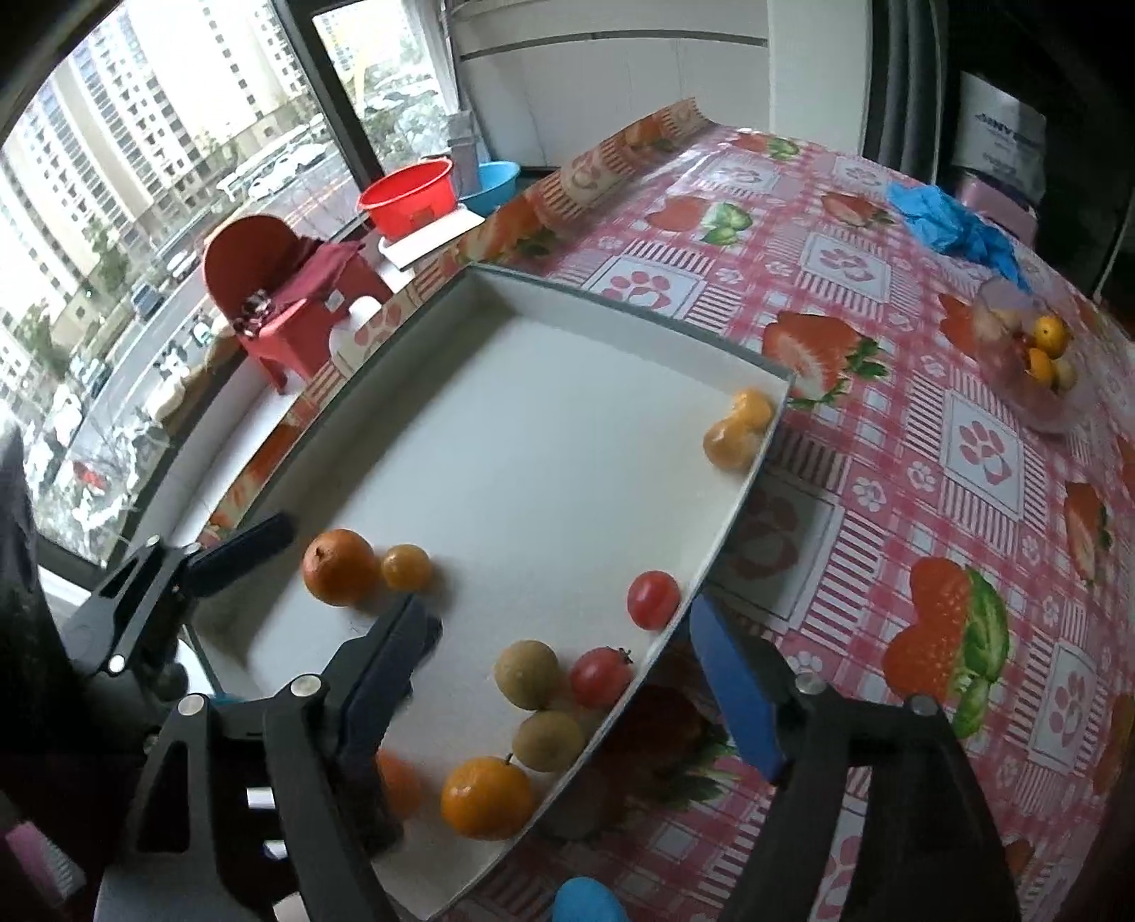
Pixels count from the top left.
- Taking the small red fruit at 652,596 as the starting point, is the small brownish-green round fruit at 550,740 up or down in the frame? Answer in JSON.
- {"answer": "down"}
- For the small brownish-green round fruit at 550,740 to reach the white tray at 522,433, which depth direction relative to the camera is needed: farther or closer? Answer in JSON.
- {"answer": "farther"}
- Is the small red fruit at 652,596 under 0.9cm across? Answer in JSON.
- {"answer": false}
